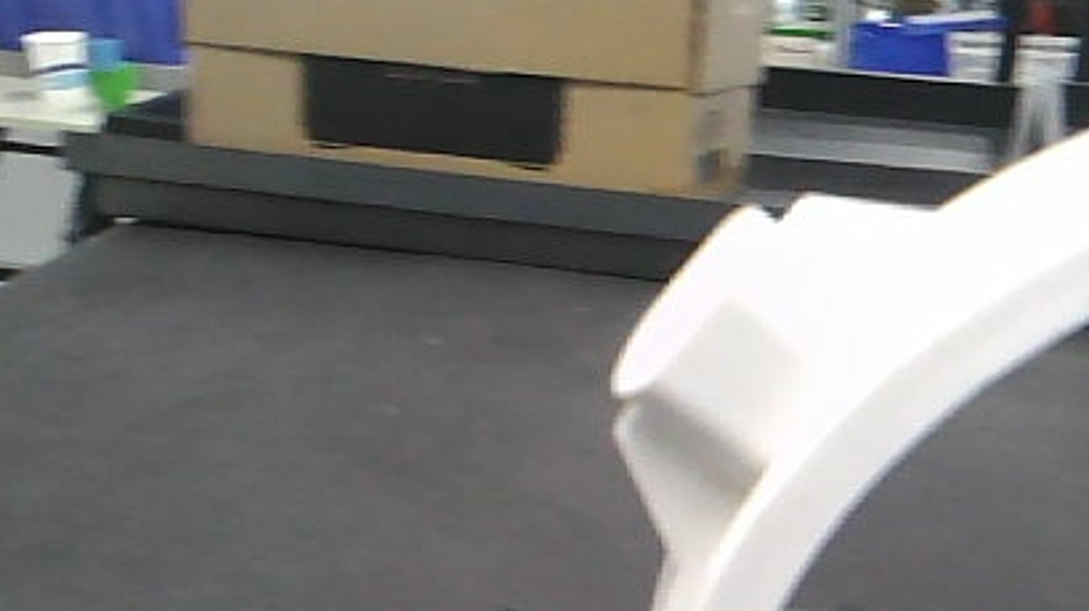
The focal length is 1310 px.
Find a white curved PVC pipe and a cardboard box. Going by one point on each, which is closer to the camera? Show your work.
White curved PVC pipe: pixel (822, 336), depth: about 9.0 cm
Cardboard box: pixel (508, 43), depth: about 107.2 cm
Compare the depths: 9.0 < 107.2
Closer: white curved PVC pipe
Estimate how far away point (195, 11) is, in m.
1.120
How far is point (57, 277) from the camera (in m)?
1.076
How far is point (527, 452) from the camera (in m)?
0.831
